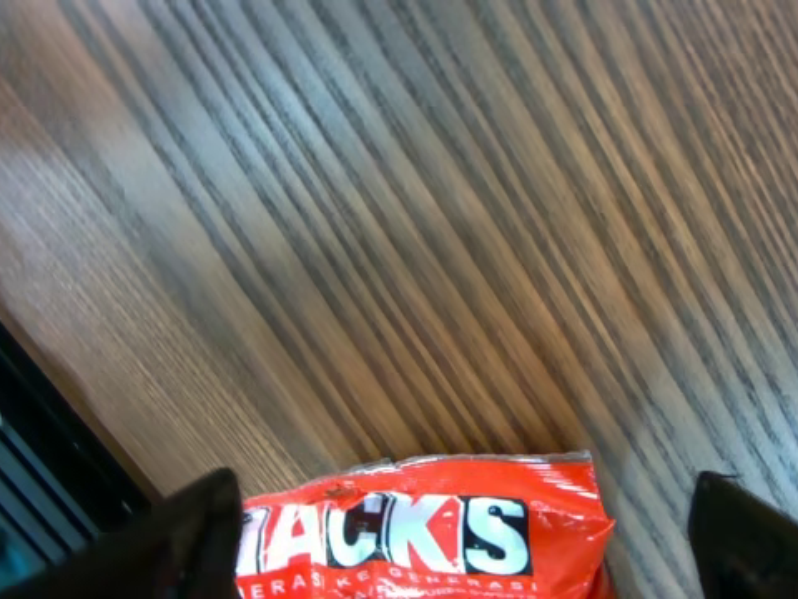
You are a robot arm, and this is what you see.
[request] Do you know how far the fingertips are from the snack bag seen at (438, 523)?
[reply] About 2.9 centimetres from the snack bag seen at (438, 523).
